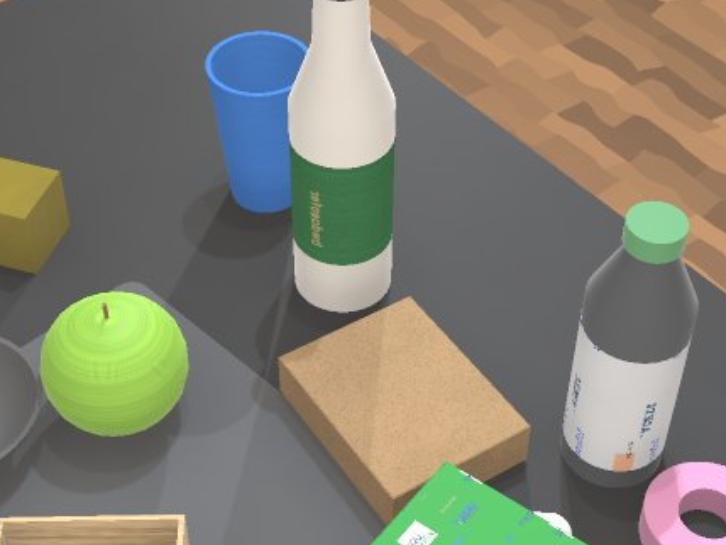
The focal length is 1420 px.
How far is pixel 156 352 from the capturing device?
75.6 centimetres

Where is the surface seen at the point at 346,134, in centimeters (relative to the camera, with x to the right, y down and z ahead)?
(-0.9, -7.5, 76.7)

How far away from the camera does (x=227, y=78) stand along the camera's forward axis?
0.900 metres

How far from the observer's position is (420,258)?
898 mm

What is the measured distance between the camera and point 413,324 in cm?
81.5

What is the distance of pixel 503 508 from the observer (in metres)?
0.701

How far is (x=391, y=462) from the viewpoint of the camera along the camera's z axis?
74.5 centimetres

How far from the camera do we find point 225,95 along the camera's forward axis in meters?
0.856

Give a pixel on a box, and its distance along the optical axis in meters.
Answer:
[400,405], 0.772 meters

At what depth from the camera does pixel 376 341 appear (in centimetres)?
80.6

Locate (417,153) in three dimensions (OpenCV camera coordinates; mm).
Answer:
(37, -82, 972)
